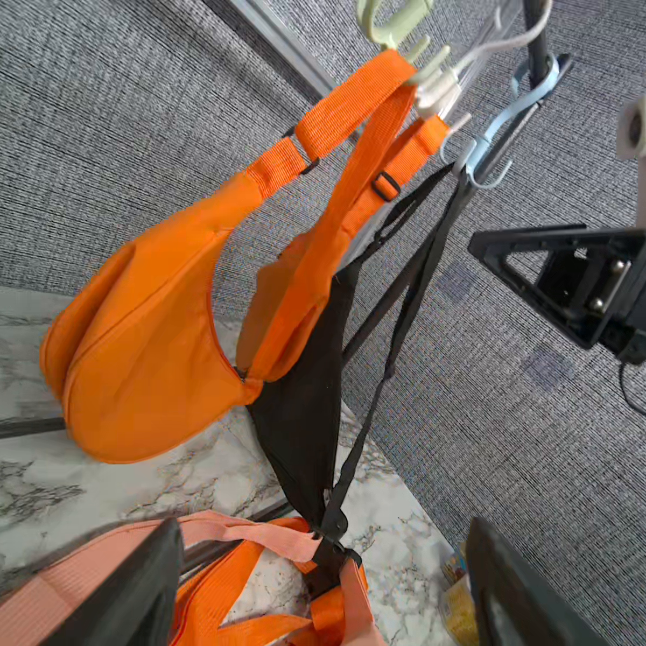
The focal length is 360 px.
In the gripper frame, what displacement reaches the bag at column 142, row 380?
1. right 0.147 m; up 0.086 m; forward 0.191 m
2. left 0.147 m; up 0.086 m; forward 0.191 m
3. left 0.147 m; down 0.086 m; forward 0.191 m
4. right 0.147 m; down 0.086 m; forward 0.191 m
3.
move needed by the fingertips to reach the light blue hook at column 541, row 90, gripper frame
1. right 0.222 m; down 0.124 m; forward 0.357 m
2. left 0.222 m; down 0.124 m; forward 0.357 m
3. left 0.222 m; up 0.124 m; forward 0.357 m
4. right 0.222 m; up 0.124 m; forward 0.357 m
4.
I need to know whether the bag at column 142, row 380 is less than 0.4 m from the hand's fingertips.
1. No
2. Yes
2.
